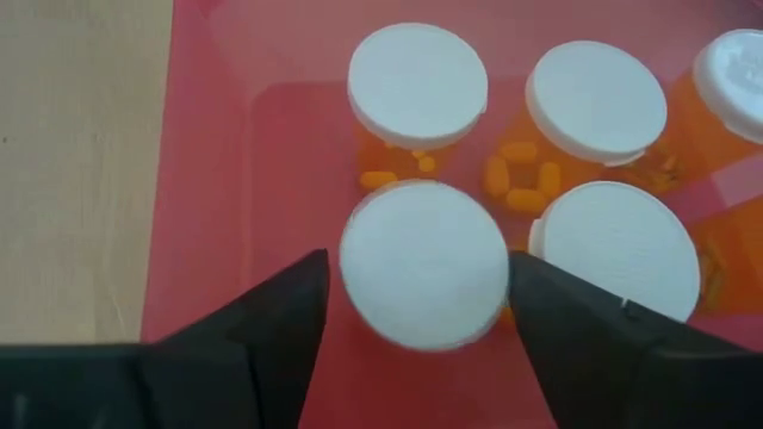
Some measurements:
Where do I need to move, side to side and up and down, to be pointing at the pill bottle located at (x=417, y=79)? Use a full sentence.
The lateral and vertical move bringing the gripper in line with the pill bottle located at (x=417, y=79) is 2 millimeters right and 53 millimeters up.

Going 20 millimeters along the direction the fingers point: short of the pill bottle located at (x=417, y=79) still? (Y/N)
Y

